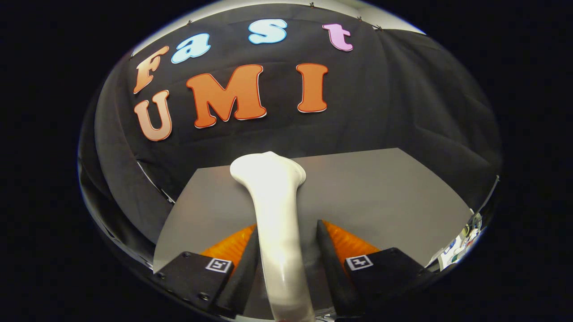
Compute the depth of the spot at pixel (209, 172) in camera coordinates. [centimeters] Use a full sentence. From where the picture was taken, the spot at pixel (209, 172) is about 34.7 centimeters away.
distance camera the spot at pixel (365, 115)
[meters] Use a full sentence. Seen from the camera, the spot at pixel (365, 115) lies at a depth of 0.794 meters.
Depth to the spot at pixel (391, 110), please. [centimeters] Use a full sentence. Along the camera's viewing axis, the spot at pixel (391, 110) is 78.8 centimeters out.
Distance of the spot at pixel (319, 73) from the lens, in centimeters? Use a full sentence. Relative to the camera, the spot at pixel (319, 73) sits at a depth of 59.2 centimeters.
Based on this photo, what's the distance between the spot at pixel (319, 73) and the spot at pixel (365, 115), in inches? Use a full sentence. A string stretched from the spot at pixel (319, 73) to the spot at pixel (365, 115) would measure 16.6 inches.
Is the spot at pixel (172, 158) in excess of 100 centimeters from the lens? no
